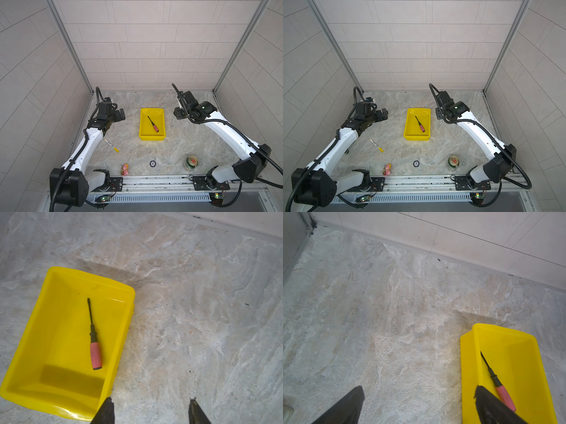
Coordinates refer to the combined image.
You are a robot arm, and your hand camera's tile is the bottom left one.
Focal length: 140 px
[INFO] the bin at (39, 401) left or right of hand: left
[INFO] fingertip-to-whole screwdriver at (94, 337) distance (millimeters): 270
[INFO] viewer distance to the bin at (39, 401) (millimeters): 239
